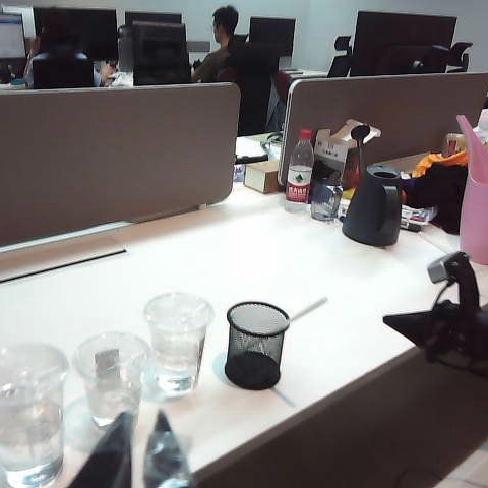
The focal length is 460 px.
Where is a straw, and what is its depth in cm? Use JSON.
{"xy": [308, 308], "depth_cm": 79.4}
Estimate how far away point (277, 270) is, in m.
1.011
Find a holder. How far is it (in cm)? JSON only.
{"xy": [256, 343], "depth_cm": 64.4}
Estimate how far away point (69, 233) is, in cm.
114.0
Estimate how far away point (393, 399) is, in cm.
168.4
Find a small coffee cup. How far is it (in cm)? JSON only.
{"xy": [111, 376], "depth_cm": 53.4}
